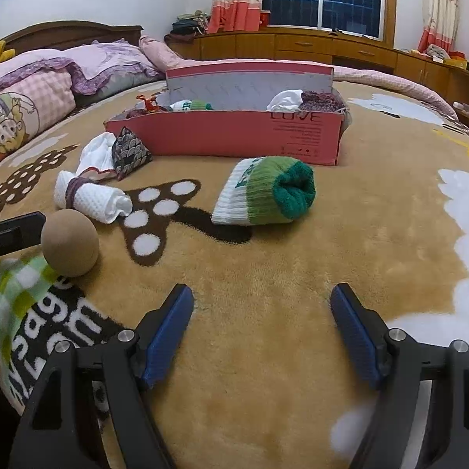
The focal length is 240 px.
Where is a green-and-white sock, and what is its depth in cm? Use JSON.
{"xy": [263, 190], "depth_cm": 13.2}
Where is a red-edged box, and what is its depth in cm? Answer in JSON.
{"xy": [240, 129], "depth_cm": 21.0}
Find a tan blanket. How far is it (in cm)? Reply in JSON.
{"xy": [441, 236], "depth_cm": 14.1}
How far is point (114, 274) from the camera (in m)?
0.12
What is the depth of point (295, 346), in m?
0.09
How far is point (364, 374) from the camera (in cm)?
6.6
